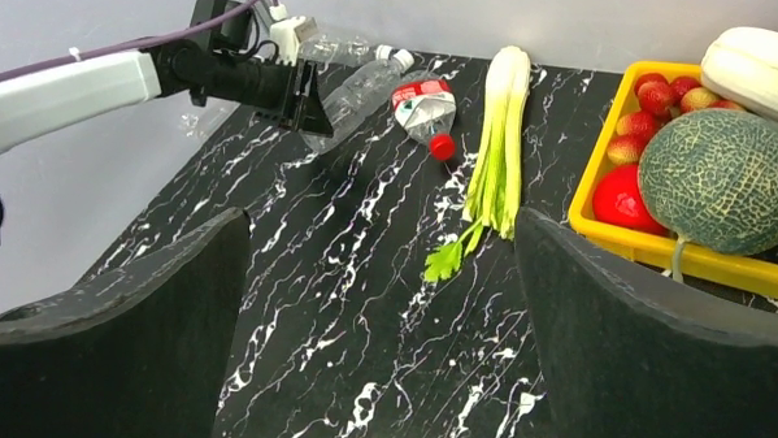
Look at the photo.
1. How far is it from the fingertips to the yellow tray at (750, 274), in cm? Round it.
That's about 41 cm.
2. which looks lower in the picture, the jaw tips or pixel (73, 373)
In the picture, pixel (73, 373) appears lower than the jaw tips.
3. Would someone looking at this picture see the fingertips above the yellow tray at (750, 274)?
Yes.
